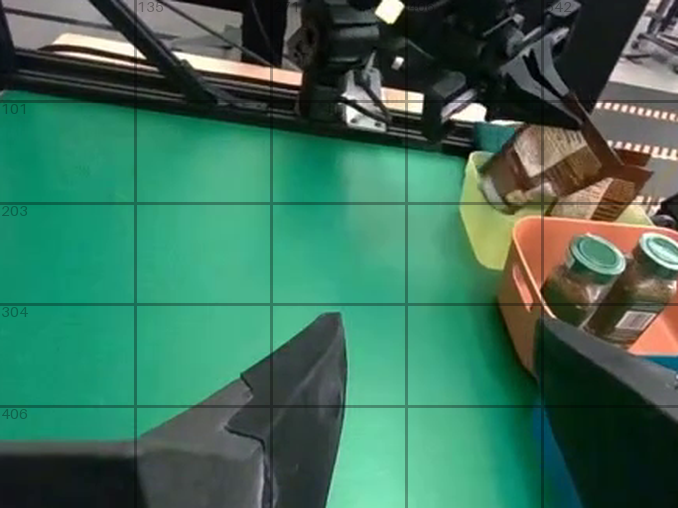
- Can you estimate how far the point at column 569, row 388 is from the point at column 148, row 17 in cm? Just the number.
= 93.9
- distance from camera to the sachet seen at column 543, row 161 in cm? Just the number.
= 43.5
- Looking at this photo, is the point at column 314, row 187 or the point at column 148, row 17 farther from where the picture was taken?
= point at column 148, row 17
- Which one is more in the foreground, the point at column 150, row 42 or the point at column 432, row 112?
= point at column 432, row 112
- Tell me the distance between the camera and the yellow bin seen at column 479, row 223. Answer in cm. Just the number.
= 50.5
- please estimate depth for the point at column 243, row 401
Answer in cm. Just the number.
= 6.8
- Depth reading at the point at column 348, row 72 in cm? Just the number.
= 65.8
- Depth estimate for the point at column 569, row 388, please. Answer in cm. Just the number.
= 8.6
